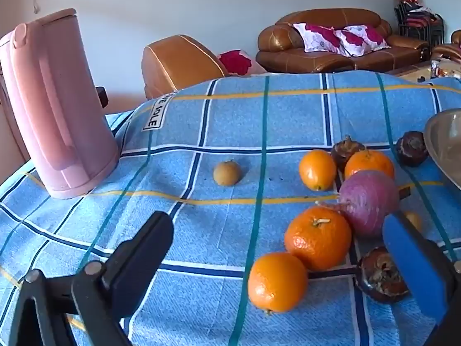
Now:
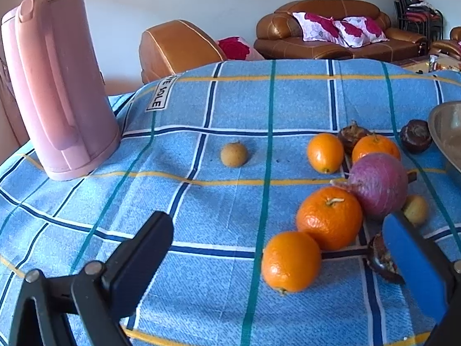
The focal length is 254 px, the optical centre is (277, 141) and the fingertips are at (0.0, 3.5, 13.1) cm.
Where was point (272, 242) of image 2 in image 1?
[257, 264]
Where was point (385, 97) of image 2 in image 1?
[380, 110]
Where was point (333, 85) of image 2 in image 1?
[327, 99]
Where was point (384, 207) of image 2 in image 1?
[374, 226]
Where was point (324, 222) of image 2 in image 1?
[310, 243]
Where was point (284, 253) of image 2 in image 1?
[269, 275]
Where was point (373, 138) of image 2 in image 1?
[366, 154]
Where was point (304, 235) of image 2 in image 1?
[291, 256]
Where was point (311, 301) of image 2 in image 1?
[297, 320]
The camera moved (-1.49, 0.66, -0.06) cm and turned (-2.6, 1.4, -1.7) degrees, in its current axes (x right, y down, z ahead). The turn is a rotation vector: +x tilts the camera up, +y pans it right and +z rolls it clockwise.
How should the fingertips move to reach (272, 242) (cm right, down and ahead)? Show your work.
In image 1: (257, 264)
Lens distortion: too large to triangulate
Estimated depth: about 14.9 cm
Right of the camera: about -0.3 cm
Down from the camera: about 6.3 cm
Offset = (right, down, depth) - fingertips = (-0.3, 6.3, 14.9) - (0.0, 3.5, 13.1) = (-0.3, 2.8, 1.8) cm
Between the fingers? no
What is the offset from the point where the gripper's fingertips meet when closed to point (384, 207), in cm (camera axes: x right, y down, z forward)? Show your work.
In image 1: (374, 226)
Lens distortion: large, but it mostly cancels out here
Corrected for the turn = (374, 226) rotated by (2.6, -1.4, 1.7) degrees = (363, 215)
Disparity in x = 363 - 384 = -21 px
Pixels from centre = 363 - 277 = 86 px
Depth = (focal length * move right - pixels from centre * move ahead) / disparity = (254 * (-1.49) - 86 * (-0.06)) / (-21) = (-378.46 - (-5.16)) / (-21) = -373.3 / (-21) = 17.8 cm
Right of the camera: about 8.3 cm
Down from the camera: about 5.1 cm
Offset = (right, down, depth) - fingertips = (8.3, 5.1, 17.8) - (0.0, 3.5, 13.1) = (8.3, 1.6, 4.7) cm
Between the fingers? no
